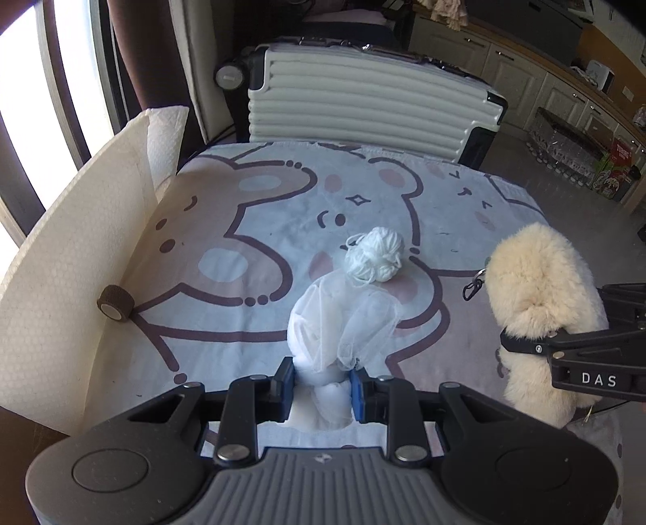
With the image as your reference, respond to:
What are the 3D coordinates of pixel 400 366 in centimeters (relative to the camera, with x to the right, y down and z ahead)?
(8.2, 7.3, 30.1)

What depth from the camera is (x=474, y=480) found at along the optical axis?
4.8cm

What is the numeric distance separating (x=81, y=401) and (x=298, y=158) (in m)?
0.489

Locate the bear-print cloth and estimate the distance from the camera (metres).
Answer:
(250, 226), 0.392 metres

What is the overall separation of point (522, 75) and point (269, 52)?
134.6cm

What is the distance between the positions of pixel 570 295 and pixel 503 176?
41.45 inches

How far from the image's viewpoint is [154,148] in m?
0.365

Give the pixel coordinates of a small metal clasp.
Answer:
(473, 286)

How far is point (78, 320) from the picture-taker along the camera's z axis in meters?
0.248

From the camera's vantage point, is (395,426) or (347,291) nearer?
(395,426)

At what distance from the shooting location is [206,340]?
0.302m

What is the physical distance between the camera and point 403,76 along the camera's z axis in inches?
15.79

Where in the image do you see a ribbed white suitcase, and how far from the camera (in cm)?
[363, 109], 46.2 cm

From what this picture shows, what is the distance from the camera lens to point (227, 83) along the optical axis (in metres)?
0.407

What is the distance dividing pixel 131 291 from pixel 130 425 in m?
0.335

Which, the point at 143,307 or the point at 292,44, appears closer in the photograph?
the point at 143,307

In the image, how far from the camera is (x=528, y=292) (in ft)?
0.526

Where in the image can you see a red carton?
[622,152]

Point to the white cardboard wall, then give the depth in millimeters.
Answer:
[77, 267], 238 millimeters

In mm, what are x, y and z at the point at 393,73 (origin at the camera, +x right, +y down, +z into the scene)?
(121, -375, 398)

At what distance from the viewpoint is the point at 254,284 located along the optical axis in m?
0.343

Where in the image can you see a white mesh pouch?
(343, 327)

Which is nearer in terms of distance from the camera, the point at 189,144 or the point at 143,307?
the point at 143,307
